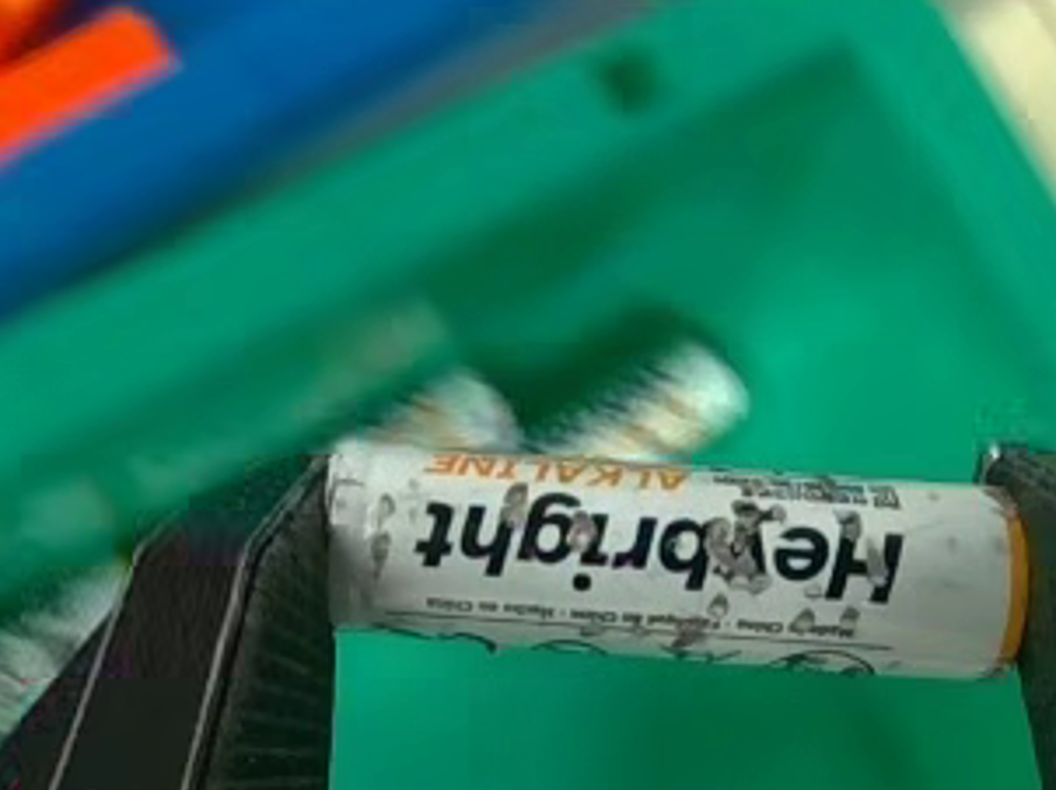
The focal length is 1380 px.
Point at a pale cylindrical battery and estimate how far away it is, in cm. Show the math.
Position in the image: (494, 547)
Edges: (335, 536), (1022, 587)
Size in the image = sqrt((1022 - 335)**2 + (587 - 536)**2) = 689 px
Actual size ~ 4.7 cm
Distance = focal length * actual size / size in the image = 1380 * 4.7 / 689 = 9.4 cm
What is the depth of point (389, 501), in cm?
9.5
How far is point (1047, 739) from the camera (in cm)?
9.1
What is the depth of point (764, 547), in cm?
9.4
